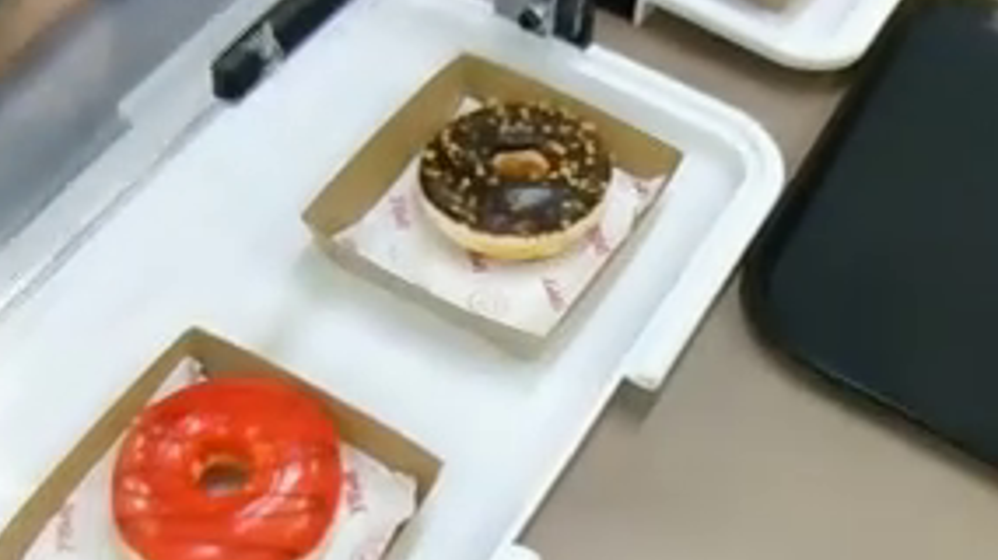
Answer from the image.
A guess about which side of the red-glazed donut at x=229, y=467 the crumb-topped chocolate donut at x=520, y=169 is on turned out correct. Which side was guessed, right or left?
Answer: right
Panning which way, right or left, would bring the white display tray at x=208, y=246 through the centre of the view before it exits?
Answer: left
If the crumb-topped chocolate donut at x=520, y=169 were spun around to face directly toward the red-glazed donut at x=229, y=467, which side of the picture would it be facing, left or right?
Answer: left
